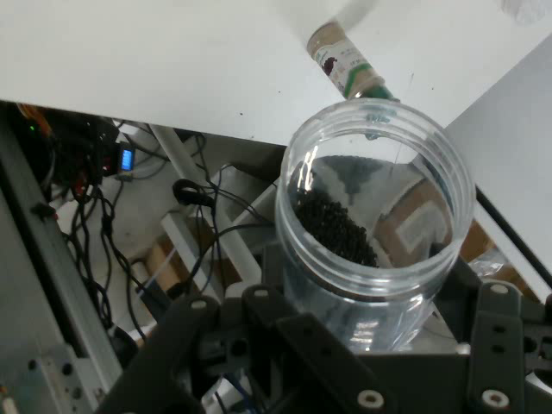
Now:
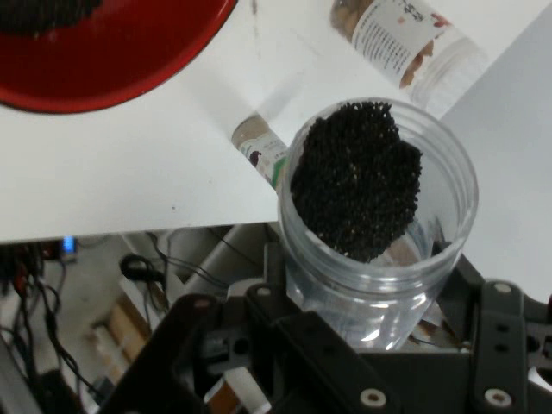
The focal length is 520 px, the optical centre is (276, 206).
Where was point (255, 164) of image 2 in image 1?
[329, 72]
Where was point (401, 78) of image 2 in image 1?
out of view
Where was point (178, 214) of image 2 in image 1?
[243, 122]
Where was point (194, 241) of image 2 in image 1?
[237, 188]
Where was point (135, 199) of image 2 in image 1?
[208, 95]
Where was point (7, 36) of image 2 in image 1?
out of view
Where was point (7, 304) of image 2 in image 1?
[65, 206]
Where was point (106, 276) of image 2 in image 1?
[150, 213]
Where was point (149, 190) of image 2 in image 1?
[222, 87]
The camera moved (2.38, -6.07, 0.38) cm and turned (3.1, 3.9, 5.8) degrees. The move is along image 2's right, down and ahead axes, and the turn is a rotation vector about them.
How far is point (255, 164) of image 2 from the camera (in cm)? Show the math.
Match in image 1: (329, 72)
Lens distortion: small
Corrected for the turn = (329, 72) rotated by (-3.1, -3.9, -5.8) degrees = (281, 99)
Disparity in y = 99 - 164 = -65 px
Pixels from centre = 99 - 206 = -107 px
Depth = (focal length * move down - pixels from centre * move ahead) / disparity = (520 * (-6.07) - (-107) * 0.38) / (-65) = (-3156.4 - (-40.66)) / (-65) = -3115.74 / (-65) = 47.9 cm
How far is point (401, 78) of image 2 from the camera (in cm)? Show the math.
Match in image 1: out of view, so can't triangulate
Estimated depth ~ 42.0 cm
